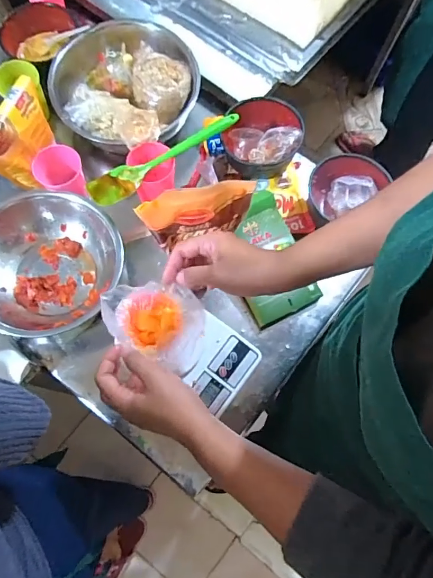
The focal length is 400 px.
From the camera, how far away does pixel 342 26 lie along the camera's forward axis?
2.681ft

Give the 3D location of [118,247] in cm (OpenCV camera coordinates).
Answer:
(-16.3, -6.7, 67.1)

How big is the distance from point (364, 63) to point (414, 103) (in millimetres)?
726

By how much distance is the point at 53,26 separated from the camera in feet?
2.672

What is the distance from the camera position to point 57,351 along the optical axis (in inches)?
25.36

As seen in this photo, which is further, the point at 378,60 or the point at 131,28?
the point at 378,60

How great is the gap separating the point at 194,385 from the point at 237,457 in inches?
9.95

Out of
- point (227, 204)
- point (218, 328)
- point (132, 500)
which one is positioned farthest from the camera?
point (132, 500)

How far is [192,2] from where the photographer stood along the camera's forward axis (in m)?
0.797

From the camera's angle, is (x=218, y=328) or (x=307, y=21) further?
(x=307, y=21)

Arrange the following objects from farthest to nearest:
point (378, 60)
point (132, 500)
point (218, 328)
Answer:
point (378, 60) > point (132, 500) > point (218, 328)

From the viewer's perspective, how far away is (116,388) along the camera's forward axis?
417mm

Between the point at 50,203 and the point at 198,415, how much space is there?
1.488 ft

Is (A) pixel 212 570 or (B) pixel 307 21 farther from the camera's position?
(A) pixel 212 570

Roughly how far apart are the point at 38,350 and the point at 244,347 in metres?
0.337

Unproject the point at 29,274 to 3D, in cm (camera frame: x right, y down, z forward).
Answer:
(-32.3, -2.3, 68.9)

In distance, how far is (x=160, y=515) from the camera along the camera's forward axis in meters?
1.165

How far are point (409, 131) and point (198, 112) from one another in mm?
677

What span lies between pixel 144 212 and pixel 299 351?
345 millimetres

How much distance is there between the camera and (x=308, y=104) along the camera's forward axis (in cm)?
167.6

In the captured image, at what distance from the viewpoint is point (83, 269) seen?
2.252ft

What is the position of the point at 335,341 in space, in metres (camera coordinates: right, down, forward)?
(0.154, 0.070, 0.520)

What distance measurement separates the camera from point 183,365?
616mm
